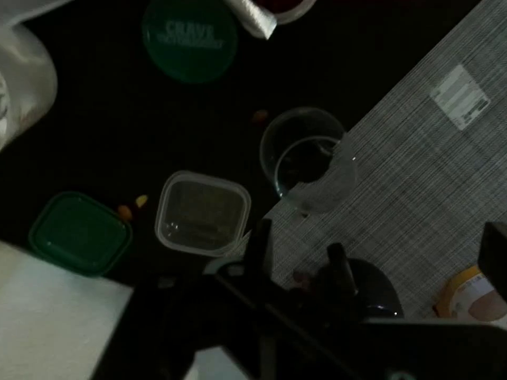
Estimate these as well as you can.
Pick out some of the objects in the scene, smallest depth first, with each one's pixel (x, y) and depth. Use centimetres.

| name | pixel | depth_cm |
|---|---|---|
| green round lid | [191, 41] | 36.4 |
| clear glass cup | [307, 155] | 37.6 |
| black glossy object | [357, 286] | 40.5 |
| green square lid | [74, 232] | 42.4 |
| clear square plastic container | [198, 214] | 43.2 |

